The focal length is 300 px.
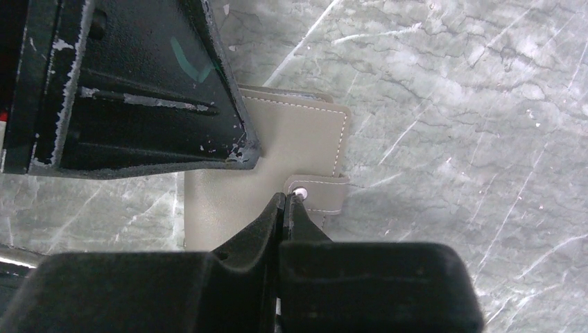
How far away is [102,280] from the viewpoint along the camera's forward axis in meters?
0.033

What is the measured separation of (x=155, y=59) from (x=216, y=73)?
2.1 cm

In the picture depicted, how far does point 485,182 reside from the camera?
0.605 feet

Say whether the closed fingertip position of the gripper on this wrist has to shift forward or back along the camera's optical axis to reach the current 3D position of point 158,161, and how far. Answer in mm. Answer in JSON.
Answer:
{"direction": "back", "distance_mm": 49}

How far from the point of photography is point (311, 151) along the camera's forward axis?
0.491ft

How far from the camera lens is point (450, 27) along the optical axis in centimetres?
15.5

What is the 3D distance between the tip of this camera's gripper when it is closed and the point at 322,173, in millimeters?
23

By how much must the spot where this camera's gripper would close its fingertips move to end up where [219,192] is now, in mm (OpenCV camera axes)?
(-35, -5, 5)

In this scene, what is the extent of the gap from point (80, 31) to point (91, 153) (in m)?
0.033

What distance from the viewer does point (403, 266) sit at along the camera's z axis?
33 millimetres

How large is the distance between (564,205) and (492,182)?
0.057m

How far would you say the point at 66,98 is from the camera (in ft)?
0.223

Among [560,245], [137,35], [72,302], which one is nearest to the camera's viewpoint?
[72,302]

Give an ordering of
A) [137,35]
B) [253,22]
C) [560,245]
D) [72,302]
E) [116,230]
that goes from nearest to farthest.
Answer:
[72,302] < [137,35] < [253,22] < [116,230] < [560,245]

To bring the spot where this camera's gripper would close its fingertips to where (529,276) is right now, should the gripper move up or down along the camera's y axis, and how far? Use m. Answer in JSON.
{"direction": "down", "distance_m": 0.060}

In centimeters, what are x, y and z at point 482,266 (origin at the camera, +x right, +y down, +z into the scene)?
(12.6, 7.0, 20.4)

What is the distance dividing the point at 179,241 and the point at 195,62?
11.8 cm

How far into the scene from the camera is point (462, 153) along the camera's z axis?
17.7cm

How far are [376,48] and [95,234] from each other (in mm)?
187

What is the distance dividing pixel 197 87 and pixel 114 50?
0.089ft

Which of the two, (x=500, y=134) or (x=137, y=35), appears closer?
(x=137, y=35)

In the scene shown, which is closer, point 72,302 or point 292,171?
point 72,302

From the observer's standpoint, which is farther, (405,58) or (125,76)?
(405,58)

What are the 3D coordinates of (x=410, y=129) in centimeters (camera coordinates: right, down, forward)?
(6.2, -2.0, 17.0)

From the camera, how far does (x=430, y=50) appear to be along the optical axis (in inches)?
6.21

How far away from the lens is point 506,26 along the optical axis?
158 millimetres

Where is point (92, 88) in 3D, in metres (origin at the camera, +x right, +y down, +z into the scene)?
(-0.054, -0.020, 0.078)
